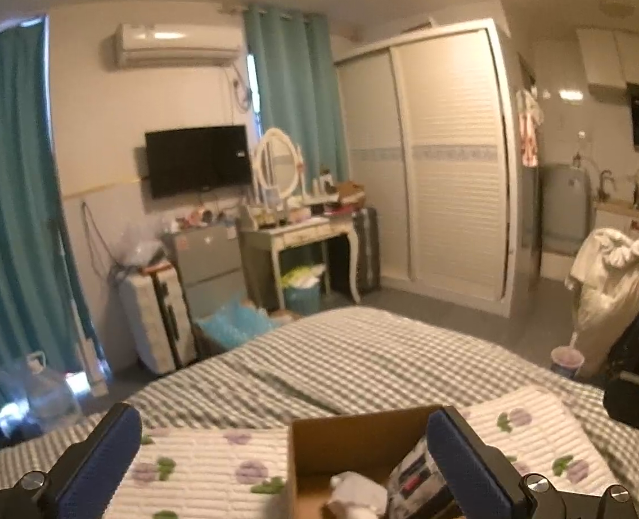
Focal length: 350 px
How far from the camera would you say the point at x=66, y=361 is, in millimeters? Answer in a sentence.
Answer:
It's 1679 millimetres away.
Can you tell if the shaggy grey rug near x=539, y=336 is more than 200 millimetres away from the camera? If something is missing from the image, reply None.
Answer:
None
Can you tell how far the floral quilted mat near x=182, y=493 is from the camera, in millimeters? Answer in a sentence. If something is missing from the image, reply None.
Answer:
Its depth is about 364 millimetres.
Point to a grey checked bedcover, then give the depth in millimeters. If something is missing from the image, reply None.
Answer:
x=341, y=359, 704 millimetres
Report the point-to-point distance between the point at x=365, y=218 and the black-and-white pack near x=417, y=485. [millimeters] Tell me briefly. If something is missing from the image, reply None.
Answer:
Approximately 2436 millimetres.
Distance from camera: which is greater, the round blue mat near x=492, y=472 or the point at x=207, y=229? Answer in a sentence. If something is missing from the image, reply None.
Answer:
None
